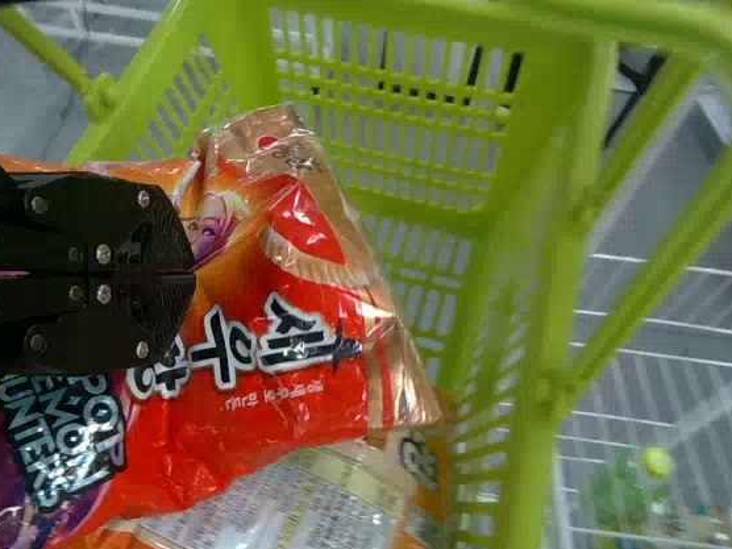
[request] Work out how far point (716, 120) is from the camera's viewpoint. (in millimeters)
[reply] I'd say 1918 mm.
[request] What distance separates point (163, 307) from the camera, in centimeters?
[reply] Somewhere near 15.6 cm.
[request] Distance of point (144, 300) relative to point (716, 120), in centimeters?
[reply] I get 232.0 cm.
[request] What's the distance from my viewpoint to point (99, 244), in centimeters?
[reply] I'd say 12.6 cm.
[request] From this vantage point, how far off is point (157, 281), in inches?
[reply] Close to 6.0 in.
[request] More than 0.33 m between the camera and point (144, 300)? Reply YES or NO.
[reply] NO
